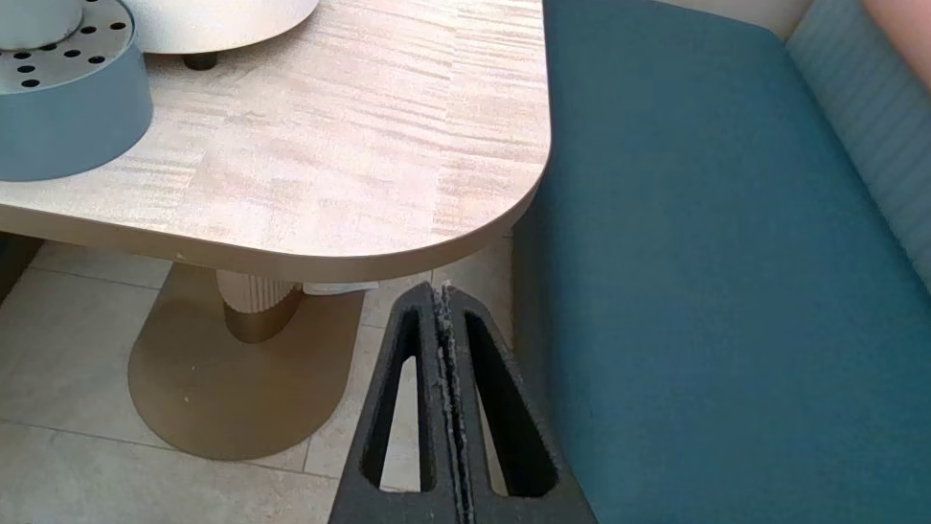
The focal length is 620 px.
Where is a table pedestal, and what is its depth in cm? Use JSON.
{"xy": [235, 397], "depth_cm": 106.6}
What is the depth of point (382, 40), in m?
0.434
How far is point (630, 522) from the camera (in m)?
0.563
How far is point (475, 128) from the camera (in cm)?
38.3
